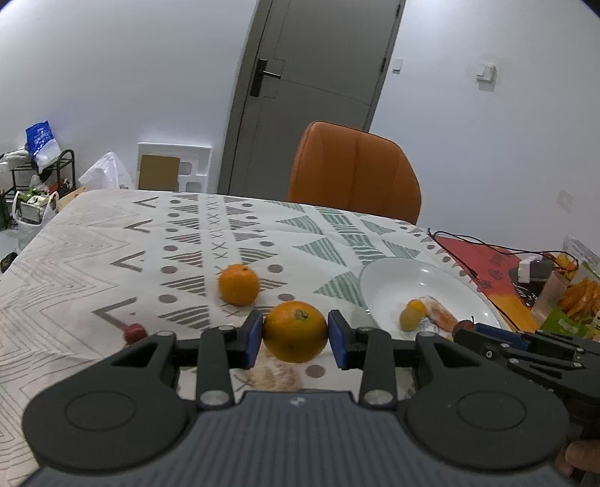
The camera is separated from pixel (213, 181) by 163.4 centimeters.
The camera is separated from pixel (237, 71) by 132.0 centimeters.
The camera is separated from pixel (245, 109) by 145.6 centimeters.
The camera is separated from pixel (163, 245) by 32.1 centimeters.
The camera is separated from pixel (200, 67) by 125.2 centimeters.
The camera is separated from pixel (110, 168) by 122.5 centimeters.
